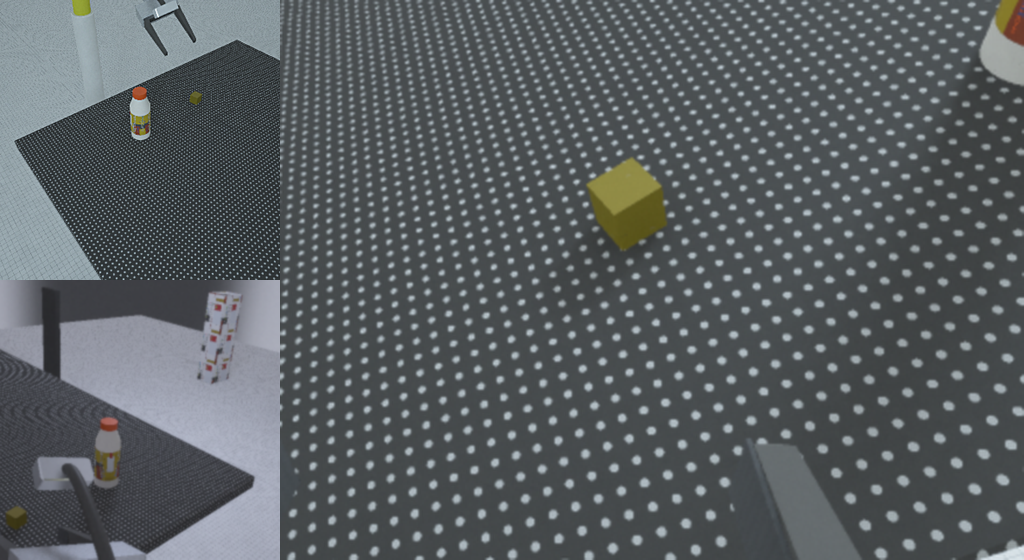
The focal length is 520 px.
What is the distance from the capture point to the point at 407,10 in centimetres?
38.3

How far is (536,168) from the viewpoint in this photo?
266 millimetres

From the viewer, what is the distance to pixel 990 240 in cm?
21.1

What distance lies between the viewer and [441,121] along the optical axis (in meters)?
0.30

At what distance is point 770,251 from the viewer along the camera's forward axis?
0.22m

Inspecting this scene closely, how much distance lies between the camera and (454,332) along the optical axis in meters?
0.21

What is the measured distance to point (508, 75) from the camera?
31.6cm

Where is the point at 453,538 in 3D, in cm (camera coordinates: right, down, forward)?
(-6.9, 8.9, 16.2)

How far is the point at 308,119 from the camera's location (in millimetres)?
323

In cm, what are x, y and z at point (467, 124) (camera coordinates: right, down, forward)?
(-10.6, -8.6, 29.5)

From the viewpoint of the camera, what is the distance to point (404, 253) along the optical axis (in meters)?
0.24
